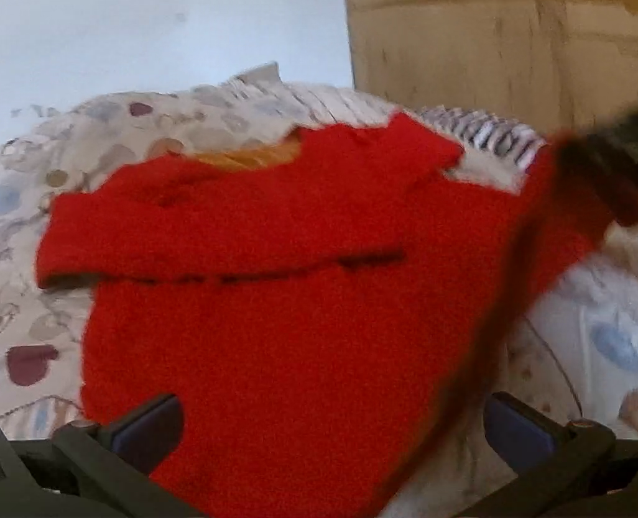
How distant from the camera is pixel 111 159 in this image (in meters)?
0.619

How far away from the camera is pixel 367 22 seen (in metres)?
1.499

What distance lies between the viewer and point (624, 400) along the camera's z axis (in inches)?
7.97

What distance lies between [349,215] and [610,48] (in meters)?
0.765

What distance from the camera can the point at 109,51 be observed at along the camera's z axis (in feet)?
4.313

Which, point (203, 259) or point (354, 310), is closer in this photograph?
point (354, 310)

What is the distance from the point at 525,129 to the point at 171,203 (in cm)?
61.6

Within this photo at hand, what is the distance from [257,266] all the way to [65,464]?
26.3cm

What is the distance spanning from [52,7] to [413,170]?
139.5cm

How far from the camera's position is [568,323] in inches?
9.46

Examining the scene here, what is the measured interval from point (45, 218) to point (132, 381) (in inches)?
15.08

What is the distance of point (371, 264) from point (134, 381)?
17.8 cm

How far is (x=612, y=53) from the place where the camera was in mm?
729

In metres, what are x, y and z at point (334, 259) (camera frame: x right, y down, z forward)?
(0.011, 0.001, 0.332)

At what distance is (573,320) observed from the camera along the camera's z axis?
24.3cm

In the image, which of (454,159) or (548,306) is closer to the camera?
(548,306)

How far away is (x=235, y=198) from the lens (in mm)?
456

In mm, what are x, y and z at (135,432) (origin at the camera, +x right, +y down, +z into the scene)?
(-47, 43, 106)

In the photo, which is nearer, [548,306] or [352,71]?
[548,306]

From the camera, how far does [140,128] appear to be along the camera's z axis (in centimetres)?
67.1

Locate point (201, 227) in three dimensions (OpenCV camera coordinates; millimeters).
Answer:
(-101, -28, 393)

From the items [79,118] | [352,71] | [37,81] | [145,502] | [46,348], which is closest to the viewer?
[145,502]

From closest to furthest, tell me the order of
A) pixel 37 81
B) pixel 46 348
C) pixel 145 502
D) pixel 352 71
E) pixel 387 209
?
pixel 145 502 < pixel 46 348 < pixel 387 209 < pixel 37 81 < pixel 352 71
